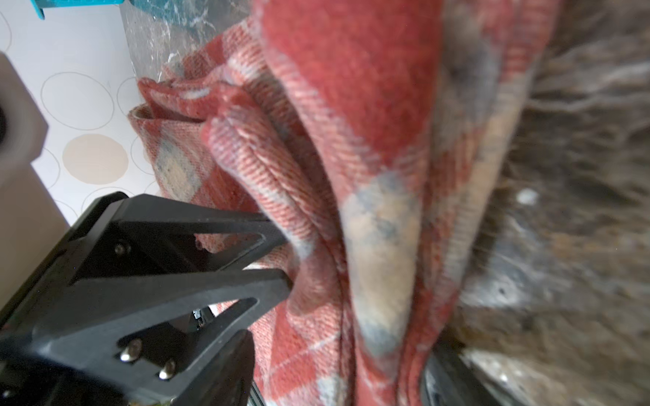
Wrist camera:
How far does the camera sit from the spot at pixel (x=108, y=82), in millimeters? 544mm
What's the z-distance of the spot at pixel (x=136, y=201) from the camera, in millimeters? 133mm
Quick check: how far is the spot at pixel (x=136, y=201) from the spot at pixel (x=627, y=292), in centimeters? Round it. 18cm
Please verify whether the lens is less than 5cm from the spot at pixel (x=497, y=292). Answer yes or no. no
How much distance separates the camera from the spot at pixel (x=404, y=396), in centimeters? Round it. 8cm
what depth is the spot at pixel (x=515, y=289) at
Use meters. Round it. 0.07m
